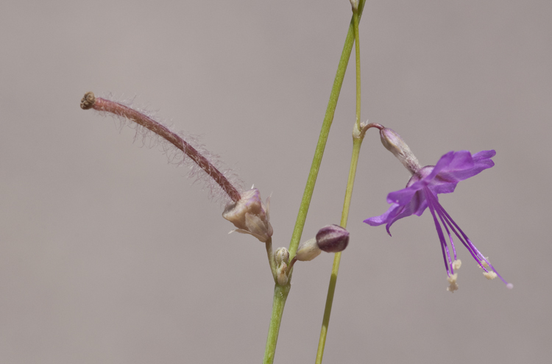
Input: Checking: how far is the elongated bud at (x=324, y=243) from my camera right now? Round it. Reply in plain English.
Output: Estimated at 9 centimetres.
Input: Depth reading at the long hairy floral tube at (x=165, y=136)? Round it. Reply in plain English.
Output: Depth: 9 centimetres.
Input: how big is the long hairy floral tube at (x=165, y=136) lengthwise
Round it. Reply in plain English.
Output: Maybe 2 centimetres.
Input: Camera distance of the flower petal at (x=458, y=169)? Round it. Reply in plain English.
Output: The camera is 10 centimetres from the flower petal at (x=458, y=169).
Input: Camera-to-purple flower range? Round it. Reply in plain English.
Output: The camera is 10 centimetres from the purple flower.
